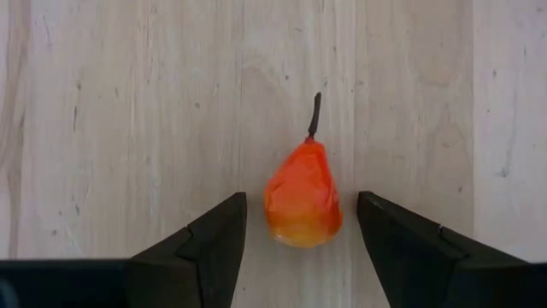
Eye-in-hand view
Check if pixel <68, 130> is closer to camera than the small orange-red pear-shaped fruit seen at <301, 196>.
No
